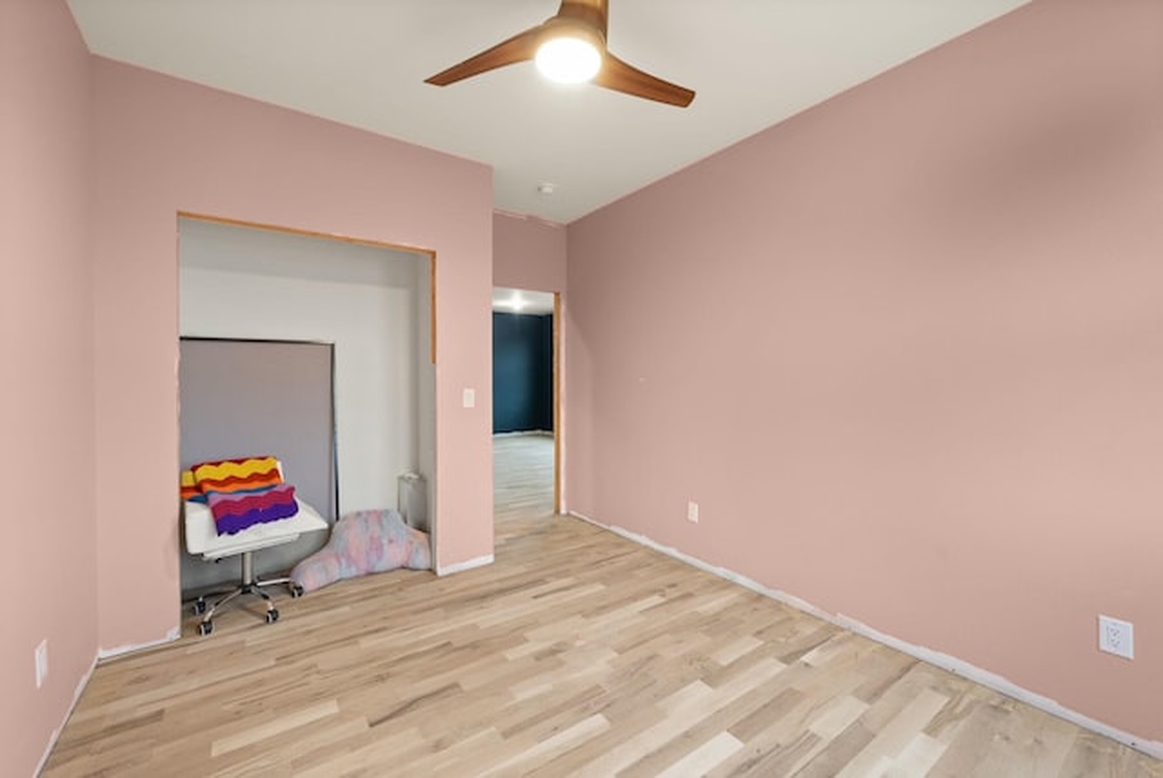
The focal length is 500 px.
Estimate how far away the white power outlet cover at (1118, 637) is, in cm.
174.6
